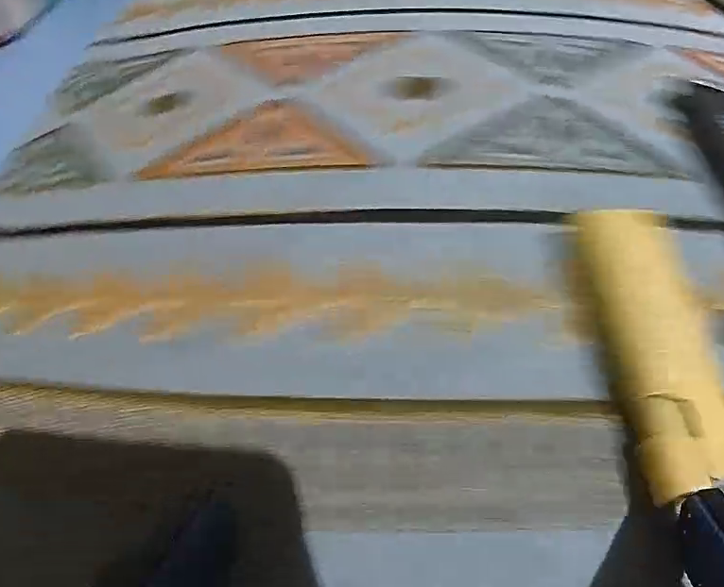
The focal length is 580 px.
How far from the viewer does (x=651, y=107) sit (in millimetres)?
187

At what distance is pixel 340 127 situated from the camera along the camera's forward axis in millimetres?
192

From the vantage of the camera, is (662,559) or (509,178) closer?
(662,559)

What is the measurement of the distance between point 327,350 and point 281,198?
0.06 meters

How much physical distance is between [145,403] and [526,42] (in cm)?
19.4

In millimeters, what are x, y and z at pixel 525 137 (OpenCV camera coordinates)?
(52, -52, 181)

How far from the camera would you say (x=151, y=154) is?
19.8 centimetres

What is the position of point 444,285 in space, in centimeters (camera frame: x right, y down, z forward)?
(2.1, -0.2, 14.9)

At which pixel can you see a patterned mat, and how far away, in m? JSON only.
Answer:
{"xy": [287, 145], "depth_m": 0.190}

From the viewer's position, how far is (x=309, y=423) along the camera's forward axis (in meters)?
0.13

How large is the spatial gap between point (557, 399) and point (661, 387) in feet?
0.08

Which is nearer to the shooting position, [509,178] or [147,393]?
[147,393]

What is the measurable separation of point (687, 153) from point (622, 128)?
0.02 metres

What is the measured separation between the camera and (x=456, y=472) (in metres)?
0.12

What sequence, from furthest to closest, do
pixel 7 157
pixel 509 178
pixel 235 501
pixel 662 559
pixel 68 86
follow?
pixel 68 86
pixel 7 157
pixel 509 178
pixel 235 501
pixel 662 559

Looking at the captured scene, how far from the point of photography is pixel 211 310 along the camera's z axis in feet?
0.50

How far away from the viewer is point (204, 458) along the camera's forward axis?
0.423 feet

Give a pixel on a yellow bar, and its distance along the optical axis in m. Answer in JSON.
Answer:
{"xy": [656, 353], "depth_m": 0.119}

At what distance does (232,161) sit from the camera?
0.619 ft
